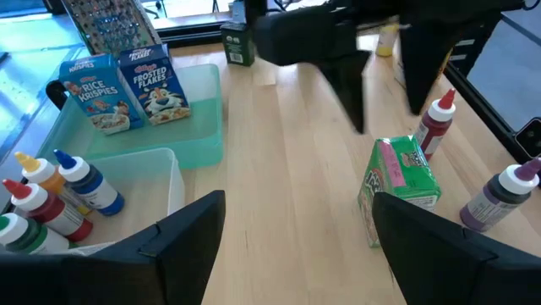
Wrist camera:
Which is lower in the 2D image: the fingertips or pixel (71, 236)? pixel (71, 236)
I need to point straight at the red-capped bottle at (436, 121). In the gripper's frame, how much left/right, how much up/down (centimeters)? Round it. right: 20 cm, then down: 2 cm
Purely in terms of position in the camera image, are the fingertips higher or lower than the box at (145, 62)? lower
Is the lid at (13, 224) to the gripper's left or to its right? left
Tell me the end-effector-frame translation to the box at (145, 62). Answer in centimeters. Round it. left: 20 cm, then up: 5 cm, then forward: 33 cm
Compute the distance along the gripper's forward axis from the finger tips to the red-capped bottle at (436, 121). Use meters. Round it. about 0.24 m
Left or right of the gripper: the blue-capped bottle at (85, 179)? left
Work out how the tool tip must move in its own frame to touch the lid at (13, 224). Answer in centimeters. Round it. left: 27 cm, then down: 10 cm, then forward: 13 cm
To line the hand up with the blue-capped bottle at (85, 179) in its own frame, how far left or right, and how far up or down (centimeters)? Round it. left: 23 cm, then down: 8 cm
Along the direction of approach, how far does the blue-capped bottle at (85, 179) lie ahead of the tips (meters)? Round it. about 0.19 m
